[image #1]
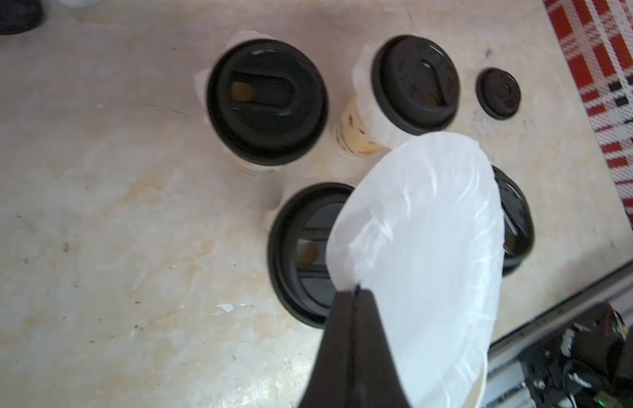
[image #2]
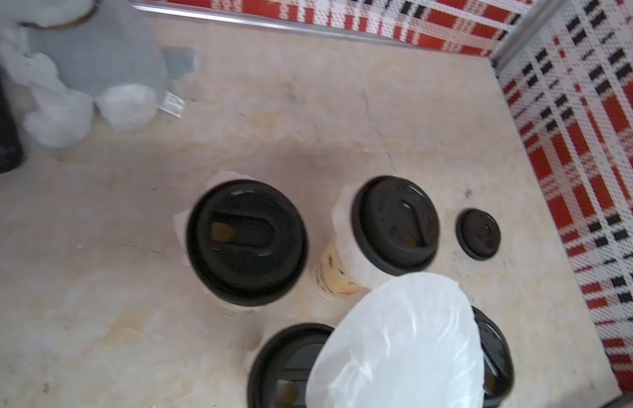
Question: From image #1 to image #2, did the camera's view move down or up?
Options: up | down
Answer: up

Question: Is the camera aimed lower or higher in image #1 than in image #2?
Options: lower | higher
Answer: lower

